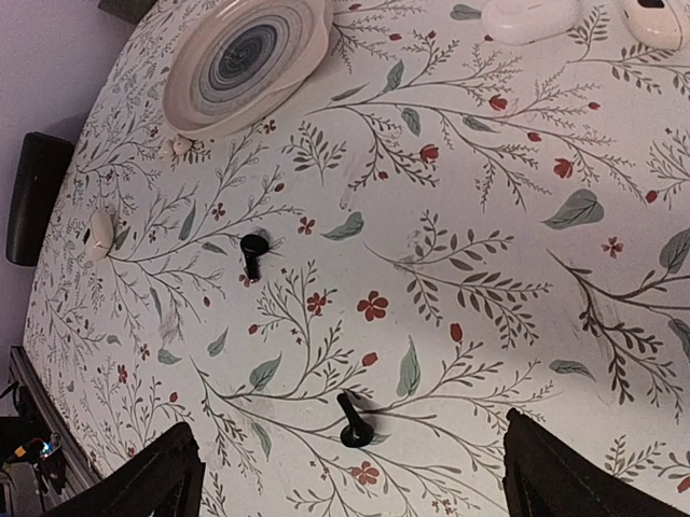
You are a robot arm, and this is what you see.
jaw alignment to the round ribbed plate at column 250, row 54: left: 3.3 inches, then up: 5.0 inches
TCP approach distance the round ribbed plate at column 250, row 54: 10.7 inches
